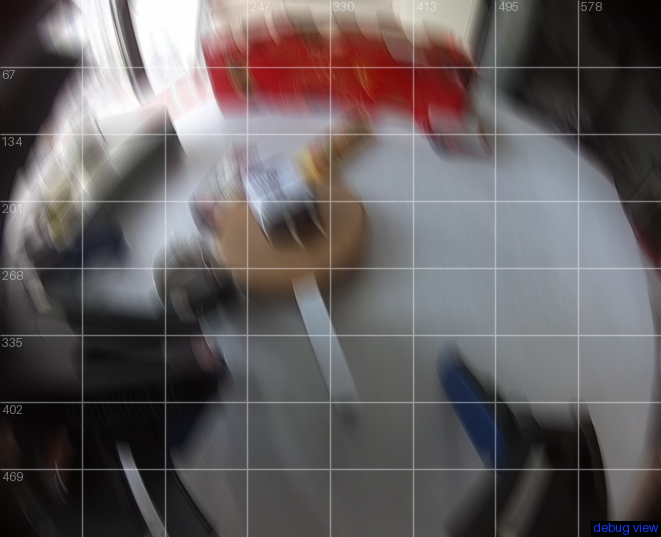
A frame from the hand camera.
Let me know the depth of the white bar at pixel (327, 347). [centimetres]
9.3

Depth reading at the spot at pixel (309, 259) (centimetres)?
11.8

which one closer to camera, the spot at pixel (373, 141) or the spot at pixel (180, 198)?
spot at pixel (180, 198)

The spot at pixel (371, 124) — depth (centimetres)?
21.0

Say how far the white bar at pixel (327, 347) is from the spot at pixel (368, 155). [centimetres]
15.7

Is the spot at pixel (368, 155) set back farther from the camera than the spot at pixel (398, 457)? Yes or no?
Yes.

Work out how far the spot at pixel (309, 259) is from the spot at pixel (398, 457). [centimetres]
10.1

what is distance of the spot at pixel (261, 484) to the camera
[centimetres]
8.5

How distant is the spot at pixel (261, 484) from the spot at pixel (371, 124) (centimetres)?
28.2

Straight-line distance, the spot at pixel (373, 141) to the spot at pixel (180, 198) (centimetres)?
16.4

